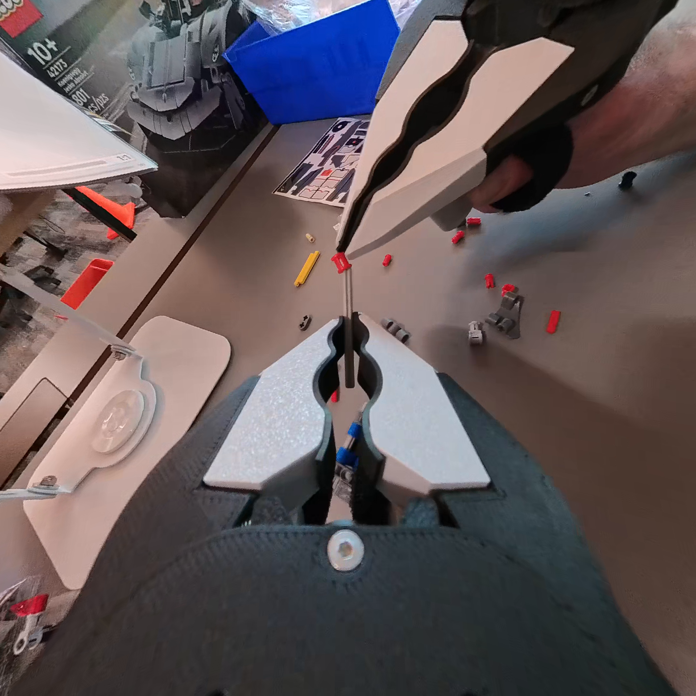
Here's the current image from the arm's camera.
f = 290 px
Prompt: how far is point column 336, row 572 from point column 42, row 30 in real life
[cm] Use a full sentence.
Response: The direct distance between point column 42, row 30 and point column 336, row 572 works out to 54.1 cm.

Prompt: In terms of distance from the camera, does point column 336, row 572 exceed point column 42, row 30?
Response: no

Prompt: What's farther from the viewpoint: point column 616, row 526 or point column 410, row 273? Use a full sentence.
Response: Between point column 616, row 526 and point column 410, row 273, the greater distance from the camera belongs to point column 410, row 273.

